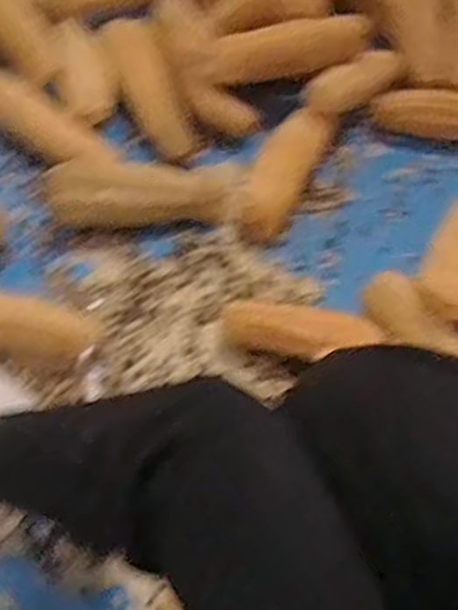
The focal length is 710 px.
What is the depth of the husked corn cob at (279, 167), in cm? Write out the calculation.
Edge pixels: (314, 112), (244, 238)
Real size ≈ 20.6 cm
Apparent size = √((314 - 244)² + (238 - 112)²) = 144 px
Distance = focal length × real size / apparent size = 710 × 20.6 / 144 = 101.6 cm
